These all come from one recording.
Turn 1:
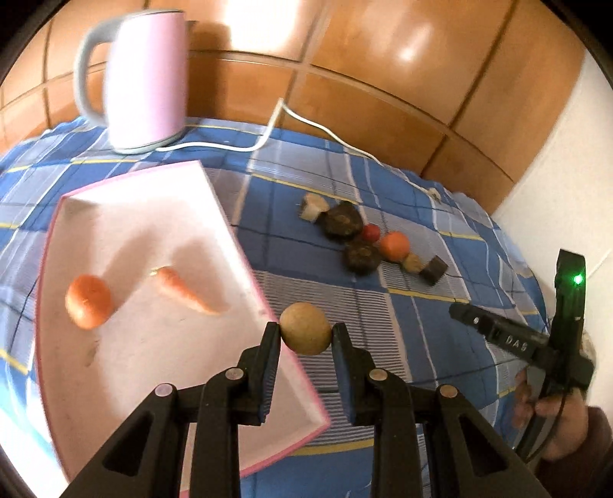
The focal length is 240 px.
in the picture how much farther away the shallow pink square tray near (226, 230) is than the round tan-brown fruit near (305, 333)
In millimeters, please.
78
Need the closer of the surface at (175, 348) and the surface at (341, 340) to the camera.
surface at (341, 340)
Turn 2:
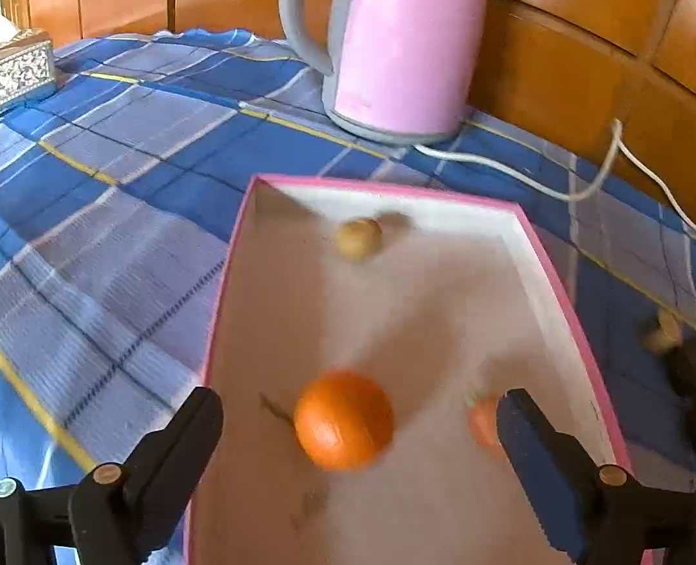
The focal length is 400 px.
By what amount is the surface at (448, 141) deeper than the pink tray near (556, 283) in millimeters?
157
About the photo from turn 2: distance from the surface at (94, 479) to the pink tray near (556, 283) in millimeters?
241
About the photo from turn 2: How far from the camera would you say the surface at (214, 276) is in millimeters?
223
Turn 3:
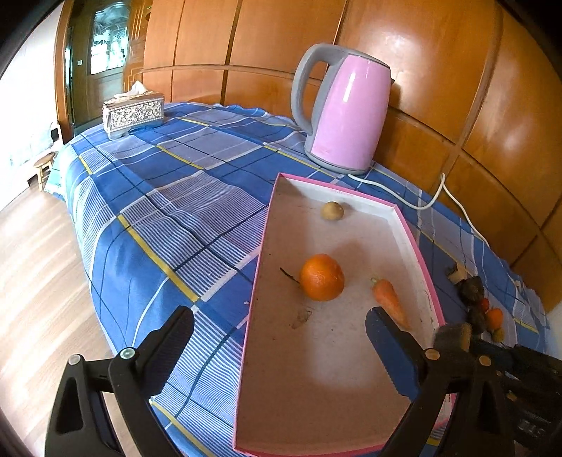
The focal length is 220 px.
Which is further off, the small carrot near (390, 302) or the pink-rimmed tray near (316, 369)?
small carrot
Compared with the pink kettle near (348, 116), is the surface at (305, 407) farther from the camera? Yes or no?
no
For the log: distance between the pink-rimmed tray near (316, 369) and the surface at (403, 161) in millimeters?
530
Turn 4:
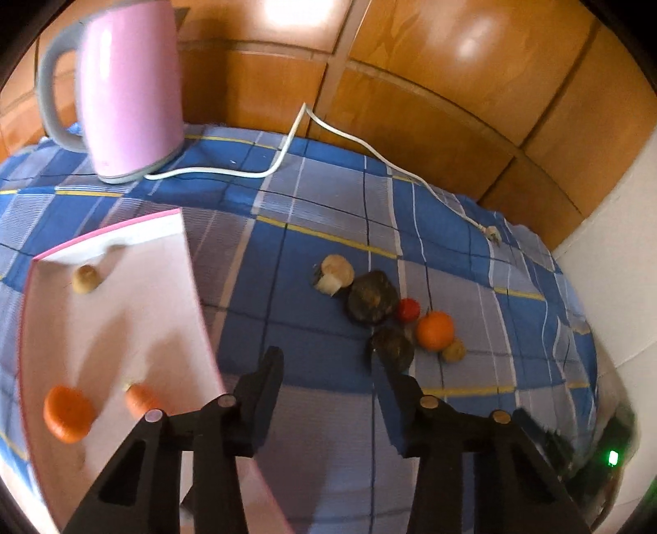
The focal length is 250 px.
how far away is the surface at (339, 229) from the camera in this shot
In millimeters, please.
280
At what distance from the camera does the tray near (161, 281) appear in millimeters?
182
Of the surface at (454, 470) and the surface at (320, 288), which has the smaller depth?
surface at (454, 470)
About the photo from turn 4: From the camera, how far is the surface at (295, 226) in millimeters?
261
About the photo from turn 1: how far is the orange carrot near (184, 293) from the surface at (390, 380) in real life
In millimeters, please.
148
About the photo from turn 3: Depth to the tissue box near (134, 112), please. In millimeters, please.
372
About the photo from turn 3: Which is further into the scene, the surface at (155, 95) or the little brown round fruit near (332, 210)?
surface at (155, 95)
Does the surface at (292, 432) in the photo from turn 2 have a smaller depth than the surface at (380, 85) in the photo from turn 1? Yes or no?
yes
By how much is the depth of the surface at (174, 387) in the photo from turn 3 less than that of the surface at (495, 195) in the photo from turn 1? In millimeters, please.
444
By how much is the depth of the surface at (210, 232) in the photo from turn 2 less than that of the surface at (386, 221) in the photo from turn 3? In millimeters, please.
53
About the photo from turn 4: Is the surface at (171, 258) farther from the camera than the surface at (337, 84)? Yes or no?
no
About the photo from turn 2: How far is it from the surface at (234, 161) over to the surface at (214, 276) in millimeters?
130
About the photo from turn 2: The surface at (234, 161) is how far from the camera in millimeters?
308
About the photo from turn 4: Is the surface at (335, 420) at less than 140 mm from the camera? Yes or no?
no
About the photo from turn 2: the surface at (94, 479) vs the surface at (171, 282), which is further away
surface at (171, 282)
